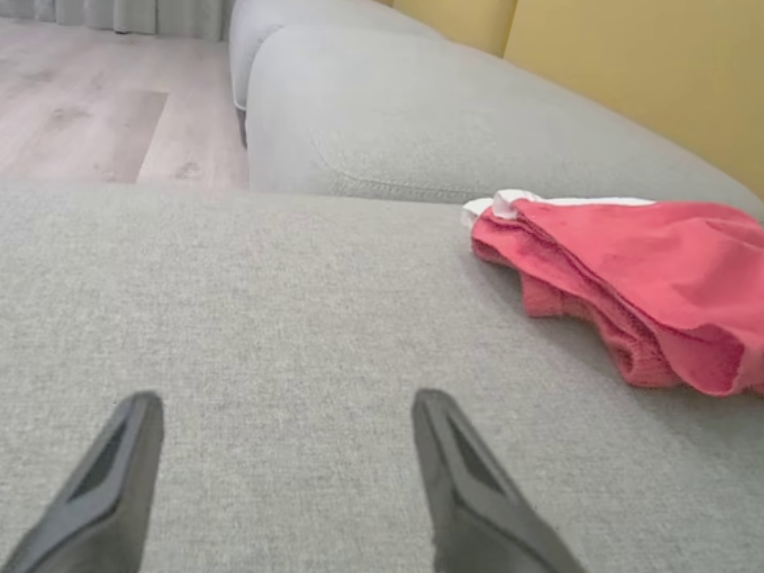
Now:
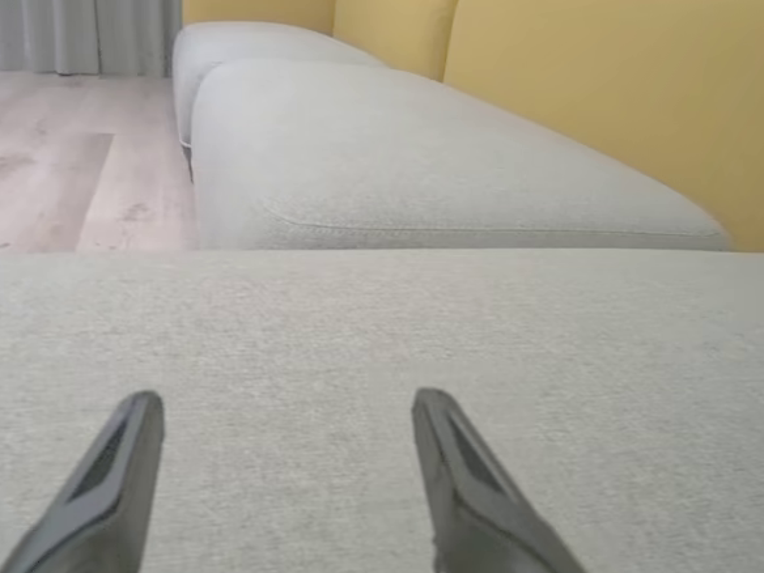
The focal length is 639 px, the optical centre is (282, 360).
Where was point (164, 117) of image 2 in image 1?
[218, 79]
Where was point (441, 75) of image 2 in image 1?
[502, 50]
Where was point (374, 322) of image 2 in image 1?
[437, 256]
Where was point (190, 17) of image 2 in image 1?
out of view
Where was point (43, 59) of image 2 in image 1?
[102, 16]
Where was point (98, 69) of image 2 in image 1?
[155, 29]
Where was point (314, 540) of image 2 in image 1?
[383, 417]
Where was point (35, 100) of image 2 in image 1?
[92, 55]
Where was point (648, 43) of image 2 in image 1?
[717, 28]
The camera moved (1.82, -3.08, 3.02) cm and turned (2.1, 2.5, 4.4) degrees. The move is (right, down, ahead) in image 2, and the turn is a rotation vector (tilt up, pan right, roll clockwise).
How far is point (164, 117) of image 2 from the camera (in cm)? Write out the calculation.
Match in image 1: (218, 79)
Lens distortion: small
With the camera's turn undone = (218, 79) rotated by (-2.1, -2.5, -4.4) degrees = (171, 112)
Disparity in x = 171 - 164 = 7 px, too small to triangulate
Depth ≈ 253.0 cm
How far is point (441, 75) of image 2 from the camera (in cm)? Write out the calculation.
Match in image 1: (502, 50)
Lens distortion: small
With the camera's turn undone = (502, 50) rotated by (-2.1, -2.5, -4.4) degrees = (445, 68)
Disparity in y = 68 - 75 = -7 px, too small to triangulate
Depth ≈ 163.2 cm
